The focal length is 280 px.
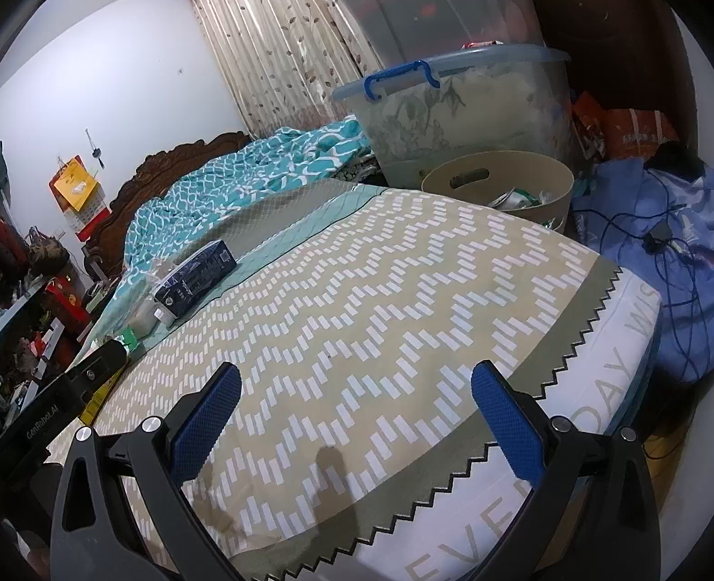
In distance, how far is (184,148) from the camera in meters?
1.841

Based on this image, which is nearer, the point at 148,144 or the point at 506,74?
the point at 506,74

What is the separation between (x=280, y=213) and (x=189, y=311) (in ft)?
0.848

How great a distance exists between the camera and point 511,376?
120 millimetres

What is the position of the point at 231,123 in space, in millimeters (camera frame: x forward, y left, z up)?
(2048, 1134, 1511)

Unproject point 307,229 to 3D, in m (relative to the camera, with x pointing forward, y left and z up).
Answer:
(0.367, 0.065, 0.081)

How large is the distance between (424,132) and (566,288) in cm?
44.0

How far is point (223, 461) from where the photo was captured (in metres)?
0.136

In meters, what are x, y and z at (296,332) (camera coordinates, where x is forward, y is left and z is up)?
(0.207, 0.045, -0.031)

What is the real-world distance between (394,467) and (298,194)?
21.11 inches

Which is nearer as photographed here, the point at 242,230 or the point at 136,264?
the point at 242,230

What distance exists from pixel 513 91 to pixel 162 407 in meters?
0.585

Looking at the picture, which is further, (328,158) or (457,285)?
(328,158)

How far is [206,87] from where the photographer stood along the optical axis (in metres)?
1.764

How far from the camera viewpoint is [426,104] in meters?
0.413

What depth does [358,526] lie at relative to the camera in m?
0.091

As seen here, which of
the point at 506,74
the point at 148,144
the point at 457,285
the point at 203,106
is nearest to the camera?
the point at 457,285

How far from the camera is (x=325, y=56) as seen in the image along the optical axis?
3.696 feet

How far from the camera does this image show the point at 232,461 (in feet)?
0.441

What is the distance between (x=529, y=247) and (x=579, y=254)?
3.9 cm

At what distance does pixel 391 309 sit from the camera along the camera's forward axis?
0.190 metres

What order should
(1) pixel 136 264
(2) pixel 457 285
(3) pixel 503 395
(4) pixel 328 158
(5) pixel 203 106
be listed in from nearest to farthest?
1. (3) pixel 503 395
2. (2) pixel 457 285
3. (4) pixel 328 158
4. (1) pixel 136 264
5. (5) pixel 203 106

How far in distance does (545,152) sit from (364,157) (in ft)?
1.451
